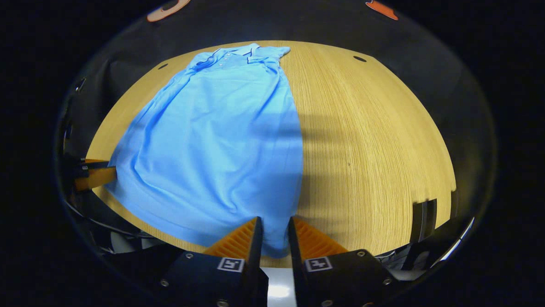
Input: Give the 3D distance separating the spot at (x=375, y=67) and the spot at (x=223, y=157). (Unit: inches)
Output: 22.8
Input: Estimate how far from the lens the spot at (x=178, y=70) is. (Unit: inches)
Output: 13.2
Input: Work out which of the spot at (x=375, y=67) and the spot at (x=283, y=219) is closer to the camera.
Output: spot at (x=283, y=219)
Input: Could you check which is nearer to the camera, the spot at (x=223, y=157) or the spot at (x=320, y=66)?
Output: spot at (x=223, y=157)
